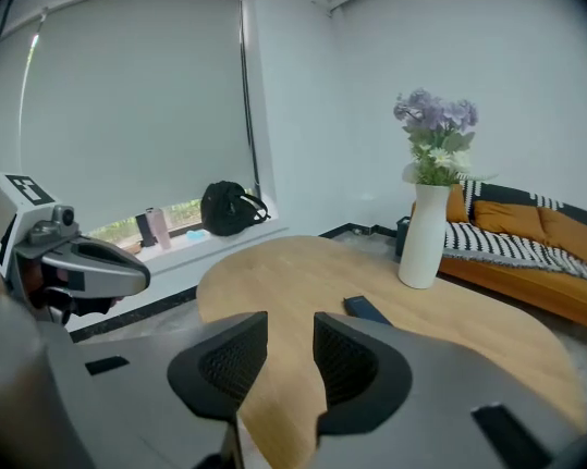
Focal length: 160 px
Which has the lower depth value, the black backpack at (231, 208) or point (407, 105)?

Point (407, 105).

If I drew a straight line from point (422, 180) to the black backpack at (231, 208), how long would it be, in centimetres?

88.6 cm.

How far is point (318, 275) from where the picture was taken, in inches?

17.3 in.

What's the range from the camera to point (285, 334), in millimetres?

281 mm.

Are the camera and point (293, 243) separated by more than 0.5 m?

Yes.

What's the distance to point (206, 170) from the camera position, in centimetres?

105.2 cm.

